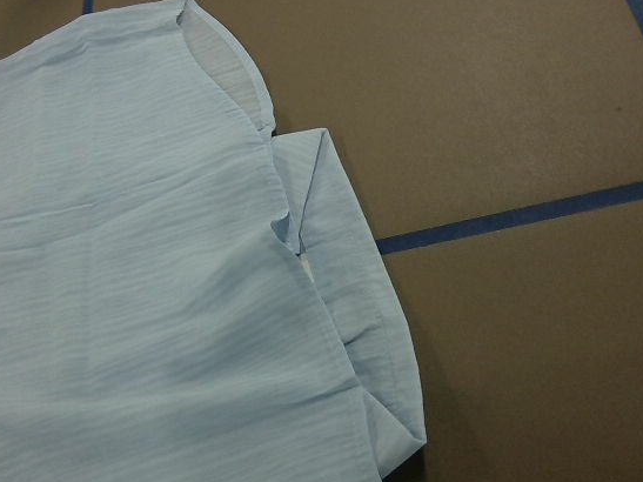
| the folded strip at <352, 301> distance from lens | 30cm |
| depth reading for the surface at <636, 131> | 30cm |
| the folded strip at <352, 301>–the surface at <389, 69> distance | 16cm |
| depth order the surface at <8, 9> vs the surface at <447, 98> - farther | The surface at <8, 9> |
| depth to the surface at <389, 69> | 36cm |
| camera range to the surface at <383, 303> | 30cm |
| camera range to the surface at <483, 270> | 29cm |
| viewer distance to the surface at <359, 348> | 29cm |
